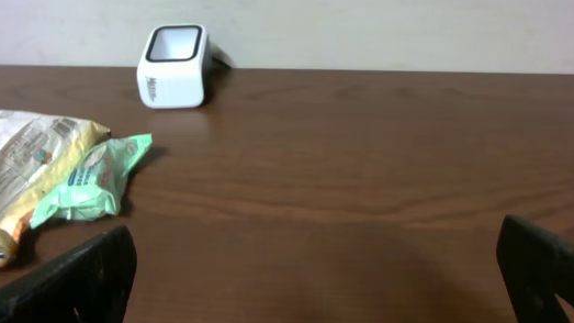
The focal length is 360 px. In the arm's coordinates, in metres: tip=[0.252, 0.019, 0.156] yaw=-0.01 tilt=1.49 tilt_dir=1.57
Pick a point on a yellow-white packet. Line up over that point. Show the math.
Yellow-white packet: at (17, 166)
Going straight down, the gripper lands: below the picture
Offset right in the picture ≈ -0.268 m
Offset up in the picture ≈ 0.189 m
Picture right, in the arm's axes = (cos(yaw), sin(yaw)) = (cos(-0.01), sin(-0.01)) = (1.000, -0.010)
Picture up, in the arm's axes = (-sin(yaw), cos(yaw)) = (0.010, 1.000)
Move = offset right × picture right + offset up × picture up = -0.268 × (1.000, -0.010) + 0.189 × (0.010, 1.000) = (-0.266, 0.192) m
Target = tip + move = (0.252, 0.019) + (-0.266, 0.192) = (-0.014, 0.211) m
Length of the move = √((-0.266)² + 0.192²) = 0.328 m
Lined up to begin with (within 0.02 m)? 0.328 ≥ 0.02, so no
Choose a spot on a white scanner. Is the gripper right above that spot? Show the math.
White scanner: at (173, 67)
Going straight down, the gripper lands: below the picture
Offset right in the picture ≈ -0.186 m
Offset up in the picture ≈ 0.379 m
Picture right, in the arm's axes = (cos(yaw), sin(yaw)) = (cos(-0.01), sin(-0.01)) = (1.000, -0.010)
Picture up, in the arm's axes = (-sin(yaw), cos(yaw)) = (0.010, 1.000)
Move = offset right × picture right + offset up × picture up = -0.186 × (1.000, -0.010) + 0.379 × (0.010, 1.000) = (-0.182, 0.381) m
Target = tip + move = (0.252, 0.019) + (-0.182, 0.381) = (0.070, 0.400) m
Length of the move = √((-0.182)² + 0.381²) = 0.422 m
Lined up (within 0.02 m)? 0.422 ≥ 0.02, so no
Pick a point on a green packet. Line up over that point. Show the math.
Green packet: at (92, 181)
Going straight down, the gripper lands: below the picture
Offset right in the picture ≈ -0.196 m
Offset up in the picture ≈ 0.179 m
Picture right, in the arm's axes = (cos(yaw), sin(yaw)) = (cos(-0.01), sin(-0.01)) = (1.000, -0.010)
Picture up, in the arm's axes = (-sin(yaw), cos(yaw)) = (0.010, 1.000)
Move = offset right × picture right + offset up × picture up = -0.196 × (1.000, -0.010) + 0.179 × (0.010, 1.000) = (-0.194, 0.181) m
Target = tip + move = (0.252, 0.019) + (-0.194, 0.181) = (0.058, 0.200) m
Length of the move = √((-0.194)² + 0.181²) = 0.265 m
Lined up to begin with (within 0.02 m)? 0.265 ≥ 0.02, so no
